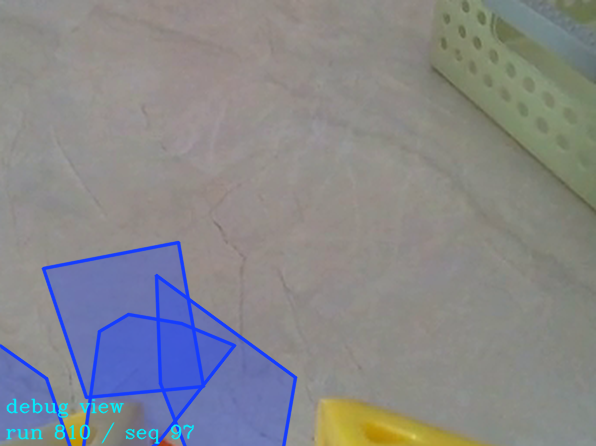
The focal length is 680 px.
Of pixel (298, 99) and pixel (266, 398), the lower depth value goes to pixel (266, 398).
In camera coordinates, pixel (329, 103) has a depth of 40.2 cm.
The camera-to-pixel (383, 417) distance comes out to 8.7 cm.
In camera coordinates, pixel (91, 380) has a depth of 26.3 cm.
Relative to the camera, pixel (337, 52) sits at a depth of 44.4 cm.
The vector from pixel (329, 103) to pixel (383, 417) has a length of 33.0 cm.
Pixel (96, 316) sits 28.5 cm from the camera.
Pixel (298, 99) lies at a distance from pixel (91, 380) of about 21.2 cm.
